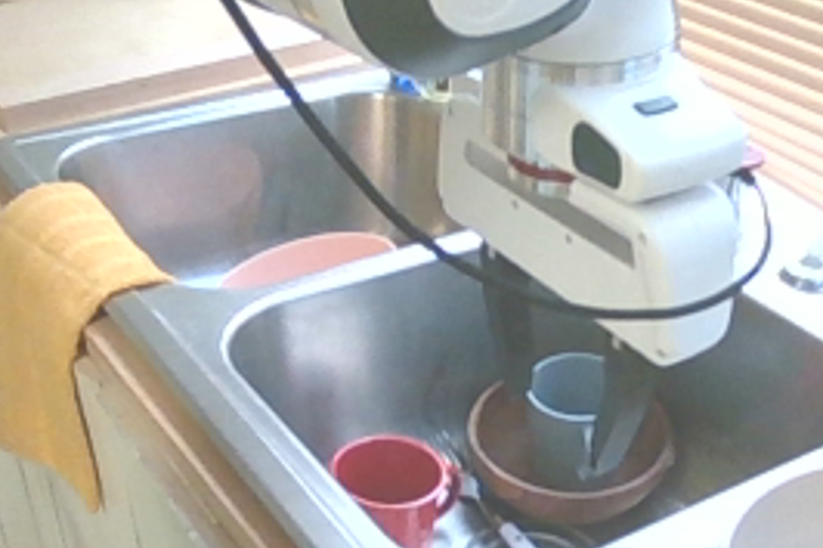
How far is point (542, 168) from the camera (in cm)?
56.1
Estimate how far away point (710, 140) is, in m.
0.51
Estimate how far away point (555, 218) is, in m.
0.58
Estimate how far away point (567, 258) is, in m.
0.59
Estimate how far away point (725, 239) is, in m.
0.53
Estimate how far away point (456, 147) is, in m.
0.64
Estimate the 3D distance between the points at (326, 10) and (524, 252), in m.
0.19
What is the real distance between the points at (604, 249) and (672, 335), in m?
0.06
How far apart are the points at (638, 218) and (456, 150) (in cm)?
16.1
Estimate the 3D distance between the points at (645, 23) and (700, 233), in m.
0.09
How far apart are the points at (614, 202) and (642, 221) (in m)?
0.02
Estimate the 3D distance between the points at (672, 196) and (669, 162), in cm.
2.1
